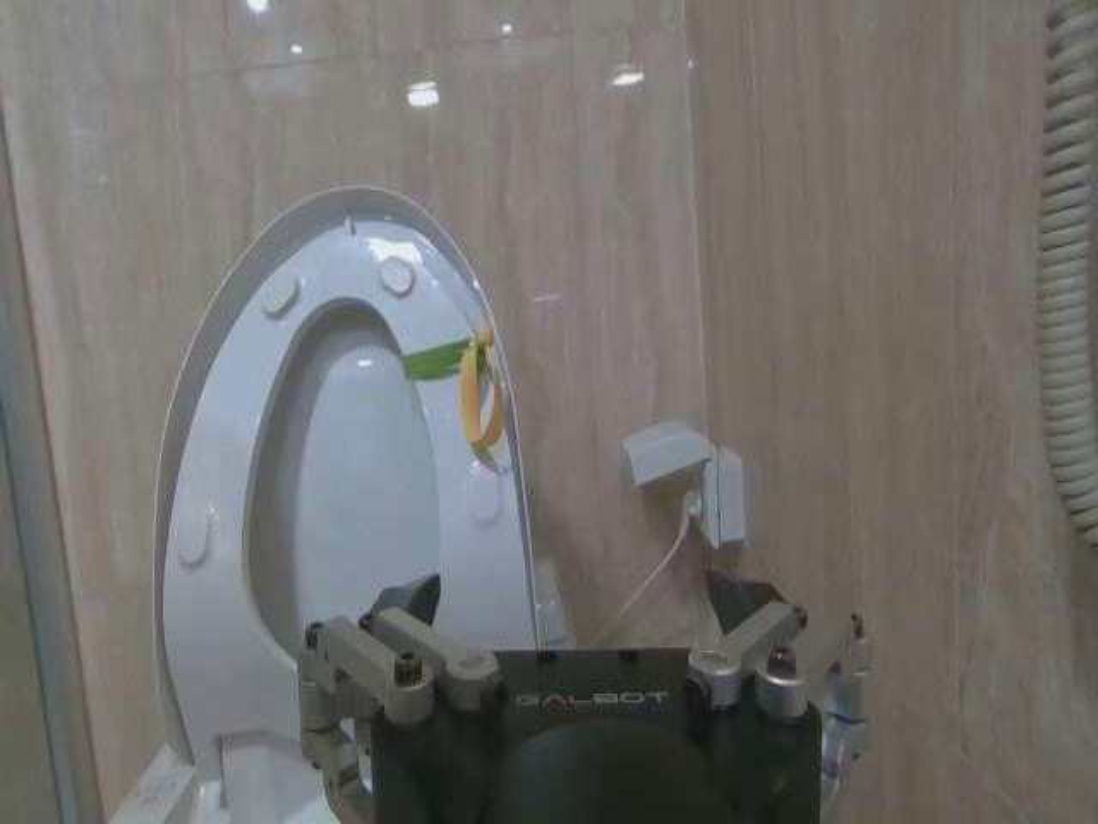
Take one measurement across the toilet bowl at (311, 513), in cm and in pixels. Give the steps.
Real span ≈ 37.6 cm
Endpoints: (159, 494), (527, 540)
Span in pixels = sqrt((527 - 159)^2 + (540 - 494)^2) = 371 px
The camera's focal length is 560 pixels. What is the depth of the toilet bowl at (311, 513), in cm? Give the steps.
Distance from the camera = focal length * real span / span in pixels = 560 * 37.6 / 371 = 56.8 cm
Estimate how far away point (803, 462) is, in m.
0.617
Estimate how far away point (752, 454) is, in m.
0.744
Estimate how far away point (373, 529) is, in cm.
62.0
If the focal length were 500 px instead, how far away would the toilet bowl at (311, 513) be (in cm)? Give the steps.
Distance from the camera = focal length * real span / span in pixels = 500 * 37.6 / 371 = 50.7 cm
